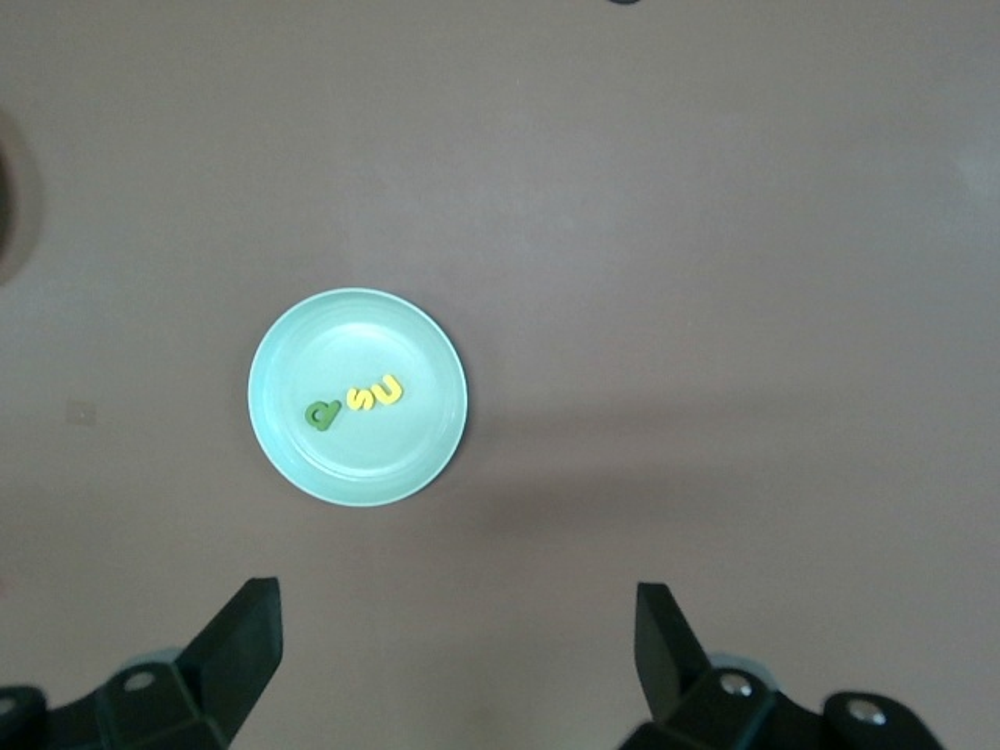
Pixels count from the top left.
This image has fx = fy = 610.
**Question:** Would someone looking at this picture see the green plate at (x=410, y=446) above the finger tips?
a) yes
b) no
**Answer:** a

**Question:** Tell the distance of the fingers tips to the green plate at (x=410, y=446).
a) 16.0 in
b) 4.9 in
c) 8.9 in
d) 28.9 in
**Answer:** a

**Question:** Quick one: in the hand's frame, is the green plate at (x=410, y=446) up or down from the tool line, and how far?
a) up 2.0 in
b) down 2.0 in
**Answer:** b

